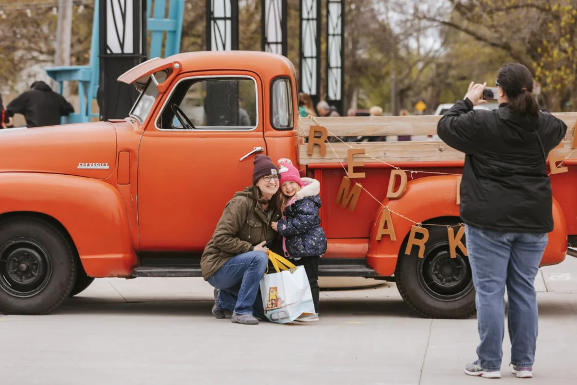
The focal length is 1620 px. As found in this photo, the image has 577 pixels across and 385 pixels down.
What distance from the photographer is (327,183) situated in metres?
13.1

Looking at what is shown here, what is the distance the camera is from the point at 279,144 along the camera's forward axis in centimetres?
1306

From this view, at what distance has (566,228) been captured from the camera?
12763mm

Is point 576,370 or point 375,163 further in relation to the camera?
point 375,163

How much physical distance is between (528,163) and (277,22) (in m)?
30.2

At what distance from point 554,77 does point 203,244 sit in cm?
4541

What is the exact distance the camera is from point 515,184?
31.1 ft

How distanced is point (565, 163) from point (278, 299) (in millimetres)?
2499

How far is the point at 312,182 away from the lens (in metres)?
12.7

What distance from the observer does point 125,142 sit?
13114 mm

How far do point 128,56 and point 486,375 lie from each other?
1319 cm

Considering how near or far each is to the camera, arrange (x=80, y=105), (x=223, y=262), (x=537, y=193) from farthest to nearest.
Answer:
(x=80, y=105)
(x=223, y=262)
(x=537, y=193)

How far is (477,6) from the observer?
6366cm

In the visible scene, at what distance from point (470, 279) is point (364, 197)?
1078mm

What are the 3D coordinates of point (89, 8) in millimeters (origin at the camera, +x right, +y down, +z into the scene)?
(-9731, -8974, 79019)

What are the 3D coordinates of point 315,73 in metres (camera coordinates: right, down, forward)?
(0.77, -3.36, 45.67)

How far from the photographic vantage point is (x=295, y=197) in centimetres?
1261

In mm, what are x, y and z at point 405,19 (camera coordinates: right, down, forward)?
(5457, -8074, 75488)

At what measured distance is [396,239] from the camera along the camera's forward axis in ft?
42.1

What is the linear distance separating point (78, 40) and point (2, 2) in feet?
15.0

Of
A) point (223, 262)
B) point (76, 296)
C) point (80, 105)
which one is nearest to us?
point (223, 262)

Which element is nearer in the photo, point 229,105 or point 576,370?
point 576,370

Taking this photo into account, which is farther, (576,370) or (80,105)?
(80,105)
